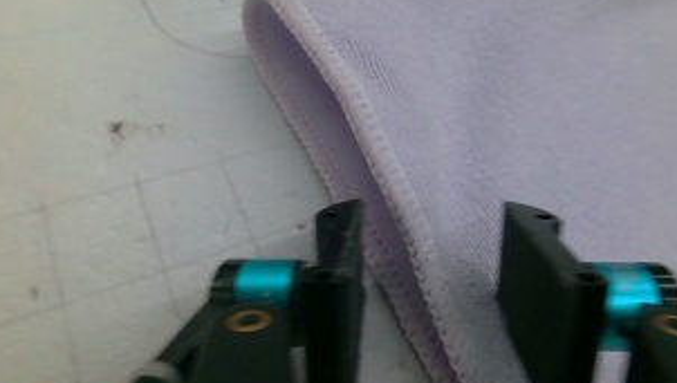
Give me the depth of pixel x=391, y=202.
Options: 167 millimeters | 92 millimeters | 302 millimeters
92 millimeters
distance camera the towel near x=637, y=95
Options: 157 millimeters | 42 millimeters | 82 millimeters | 22 millimeters
157 millimeters
How far away does pixel x=415, y=59 sit from the point where this was shot?
Options: 123 millimeters | 70 millimeters
123 millimeters
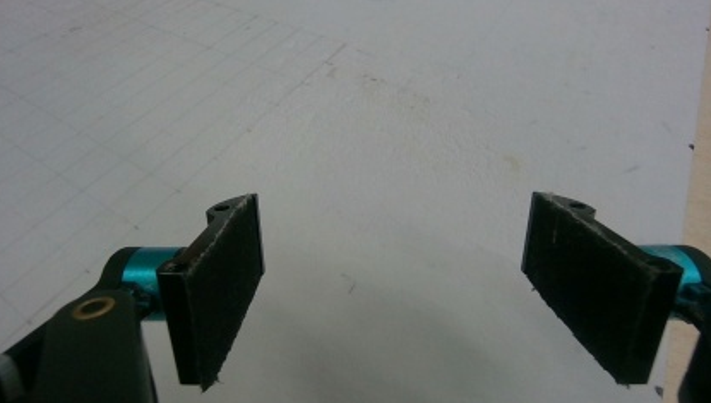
Give me the depth of the white gridded mat near x=377, y=107.
Options: 204 millimeters | 316 millimeters
204 millimeters
distance camera pixel x=228, y=388
Options: 193 millimeters | 76 millimeters | 306 millimeters | 121 millimeters
121 millimeters
How far away does pixel x=185, y=345 sit from the point where this was shot?
Options: 66 millimeters | 34 millimeters
66 millimeters
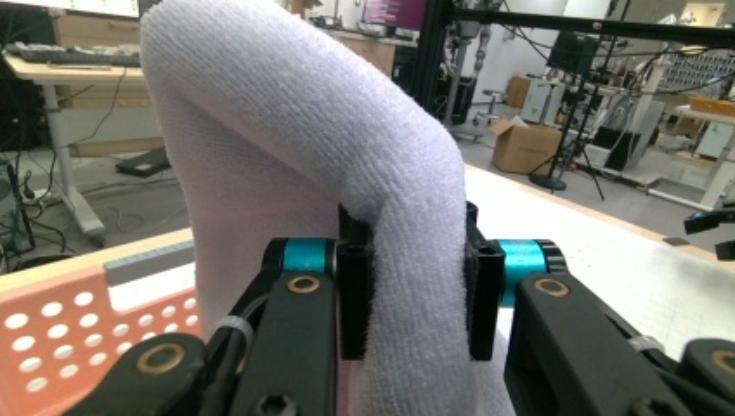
Give me the depth of the white towel near x=347, y=174.
Options: 86 millimeters | 53 millimeters
86 millimeters
distance camera the pink basket near x=52, y=338
Options: 139 millimeters | 222 millimeters
222 millimeters
How far away does pixel x=600, y=59 sit from the point where this was shot?
Options: 3337 millimeters | 15055 millimeters | 7088 millimeters | 1571 millimeters
3337 millimeters
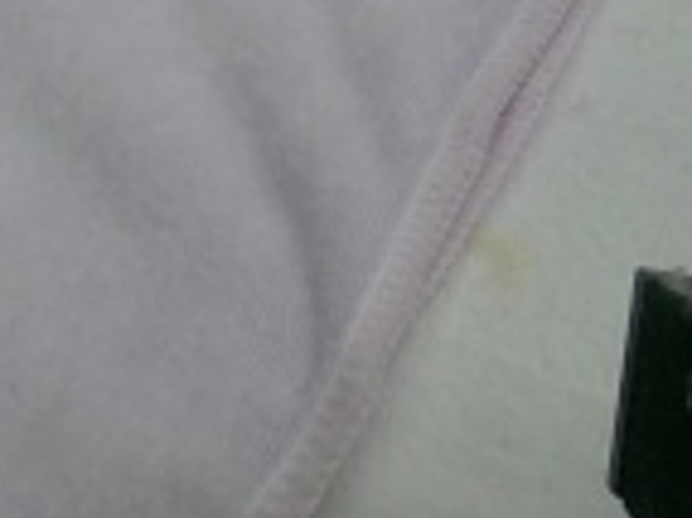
Give me the depth of the hem near x=365, y=355.
Options: 68 millimeters | 146 millimeters
146 millimeters
distance camera pixel x=244, y=292
Options: 153 millimeters | 287 millimeters | 538 millimeters
153 millimeters
How far away does pixel x=104, y=360 sit from the point where this was shot?
Options: 234 millimeters | 146 millimeters
146 millimeters
